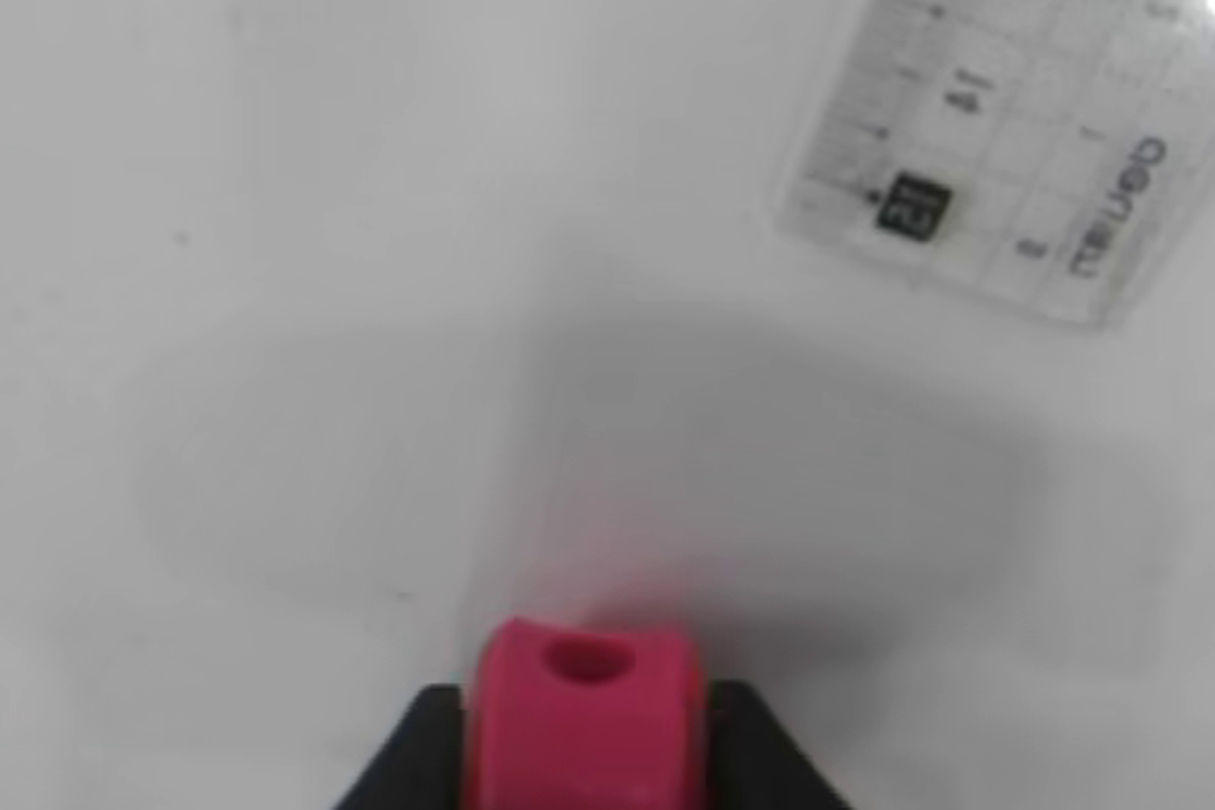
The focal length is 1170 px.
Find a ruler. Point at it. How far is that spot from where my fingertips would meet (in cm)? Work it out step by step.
Where the fingertips would meet: pixel (576, 719), depth ≈ 12.1 cm
Ruler: pixel (1032, 101), depth ≈ 9.6 cm
Forward = object depth - fingertip depth = 9.6 - 12.1 = -2.5 cm
Right of the fingertips ≈ 3.7 cm
Down from the fingertips ≈ -5.6 cm
Distance = sqrt(forward^2 + right^2 + down^2) = sqrt((-2.5)^2 + 3.7^2 + (-5.6)^2) = 7.2 cm
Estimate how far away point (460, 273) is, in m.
0.109
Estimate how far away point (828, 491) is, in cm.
11.3
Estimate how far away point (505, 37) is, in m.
0.101
